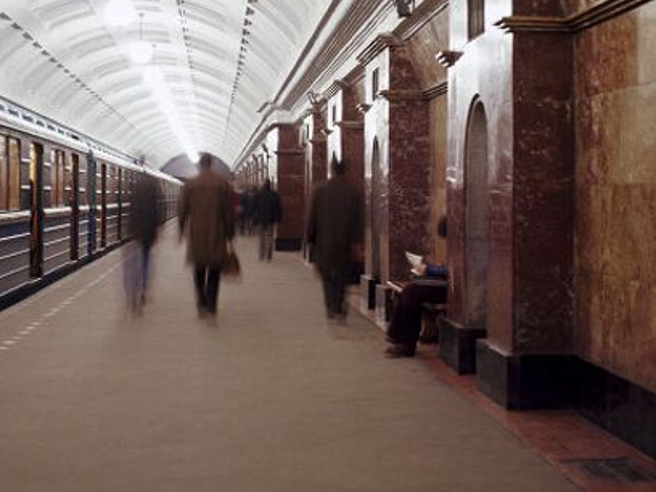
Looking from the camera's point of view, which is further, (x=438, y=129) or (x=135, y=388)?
(x=438, y=129)

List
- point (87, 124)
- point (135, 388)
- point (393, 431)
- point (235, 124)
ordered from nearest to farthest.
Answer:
point (393, 431), point (135, 388), point (87, 124), point (235, 124)

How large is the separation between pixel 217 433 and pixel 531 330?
2022mm

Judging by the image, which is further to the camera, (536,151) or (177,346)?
(177,346)

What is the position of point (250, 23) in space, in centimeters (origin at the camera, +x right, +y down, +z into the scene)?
(-150, -429, 1947)

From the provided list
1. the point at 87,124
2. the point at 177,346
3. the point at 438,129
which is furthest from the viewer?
the point at 87,124

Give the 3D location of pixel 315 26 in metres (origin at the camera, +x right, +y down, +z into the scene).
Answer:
(-0.18, -3.16, 14.59)

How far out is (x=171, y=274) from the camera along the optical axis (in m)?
16.6

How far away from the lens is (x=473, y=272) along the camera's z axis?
7.16 meters

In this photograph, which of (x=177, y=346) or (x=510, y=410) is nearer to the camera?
(x=510, y=410)

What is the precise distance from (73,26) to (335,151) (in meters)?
6.68

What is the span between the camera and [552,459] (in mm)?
4800

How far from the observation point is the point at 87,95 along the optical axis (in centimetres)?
2489

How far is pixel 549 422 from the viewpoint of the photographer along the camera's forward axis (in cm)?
566

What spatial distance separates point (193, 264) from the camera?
10.2 m

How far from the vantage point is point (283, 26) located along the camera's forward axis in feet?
59.0

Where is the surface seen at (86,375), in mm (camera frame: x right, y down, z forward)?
(-1694, 906, 7039)

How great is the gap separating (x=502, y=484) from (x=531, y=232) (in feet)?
7.00

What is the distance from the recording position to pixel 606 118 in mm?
5657

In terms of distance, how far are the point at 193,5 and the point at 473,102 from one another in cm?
1330

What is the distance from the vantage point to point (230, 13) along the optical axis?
18.7 m

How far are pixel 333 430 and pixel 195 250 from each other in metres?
5.02

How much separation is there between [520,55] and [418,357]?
2880 mm
